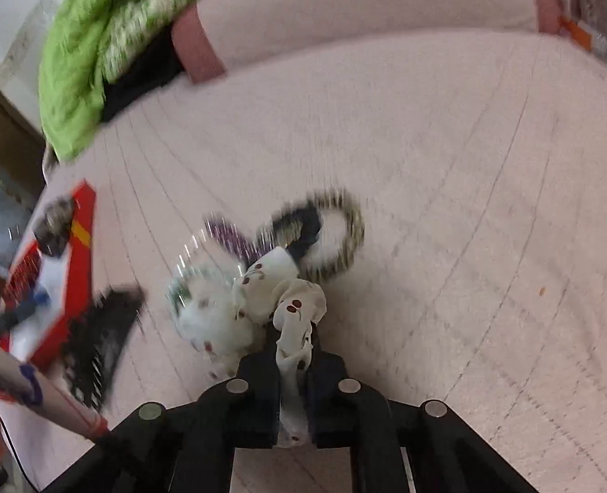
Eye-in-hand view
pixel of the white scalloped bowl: no white scalloped bowl in this image
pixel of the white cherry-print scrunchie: (286, 304)
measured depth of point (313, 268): 16.8 centimetres
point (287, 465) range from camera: 11.0 centimetres
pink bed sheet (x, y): (474, 197)
